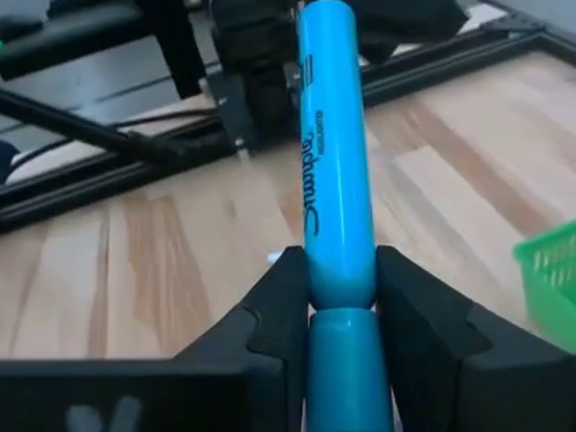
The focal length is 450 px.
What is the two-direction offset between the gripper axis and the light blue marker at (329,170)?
0.3 centimetres left and 2.1 centimetres up
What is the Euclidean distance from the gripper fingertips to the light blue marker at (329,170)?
2.2 centimetres
